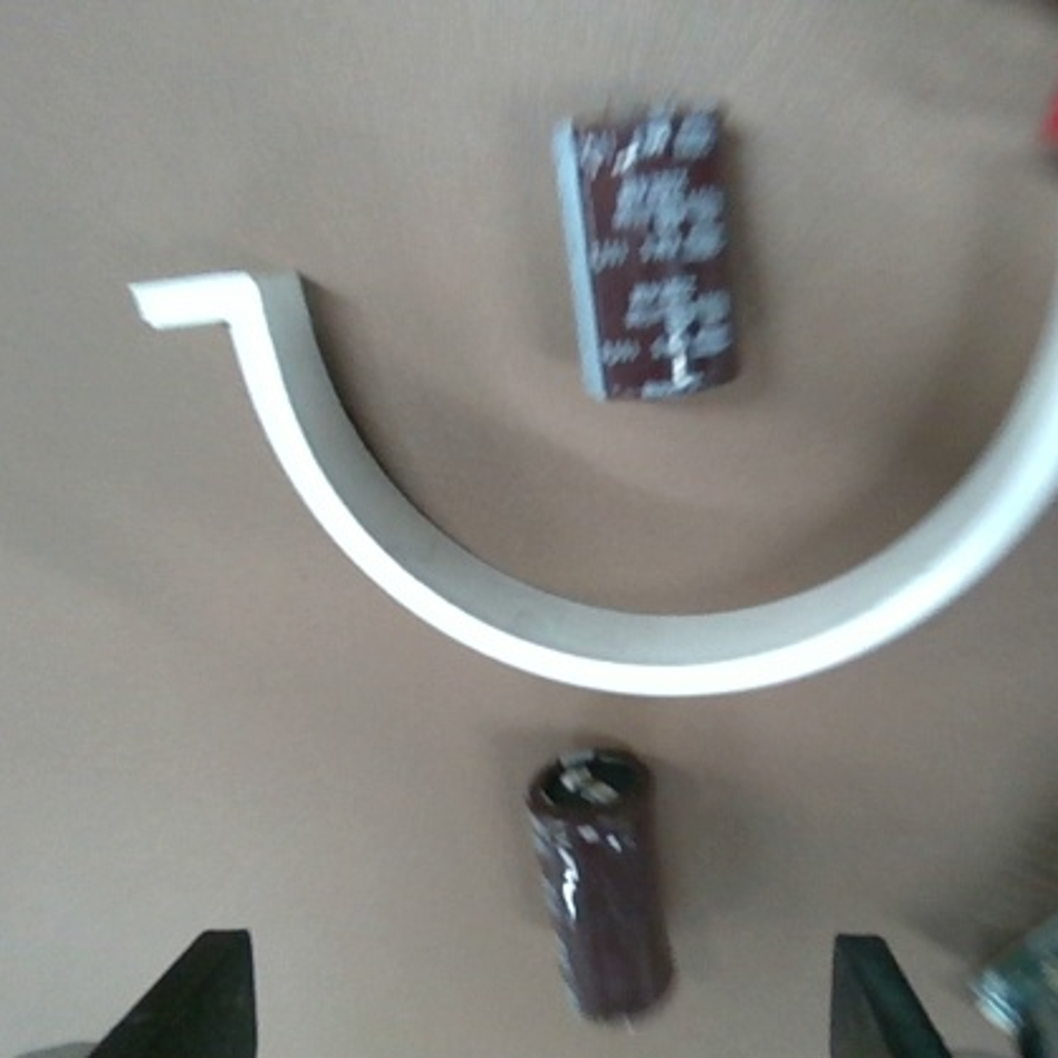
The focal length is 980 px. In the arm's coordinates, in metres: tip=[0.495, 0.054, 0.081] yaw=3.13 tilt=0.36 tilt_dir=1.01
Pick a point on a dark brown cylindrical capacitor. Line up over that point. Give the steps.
Dark brown cylindrical capacitor: at (592, 794)
Spot straight below the gripper: (618, 766)
Gap right in the picture ≈ -0.006 m
Gap up in the picture ≈ -0.004 m
Picture right, in the arm's axes = (cos(yaw), sin(yaw)) = (cos(3.13), sin(3.13)) = (-1.000, 0.012)
Picture up, in the arm's axes = (-sin(yaw), cos(yaw)) = (-0.012, -1.000)
Move = gap right * picture right + gap up * picture up = -0.006 * (-1.000, 0.012) + (-0.004) * (-0.012, -1.000) = (0.006, 0.004) m
New position = tip + move = (0.495, 0.054) + (0.006, 0.004) = (0.501, 0.058) m
Distance to move = sqrt(0.006^2 + 0.004^2) = 0.007 m
Lined up before the move (within 0.02 m)? 0.007 < 0.02, so yes
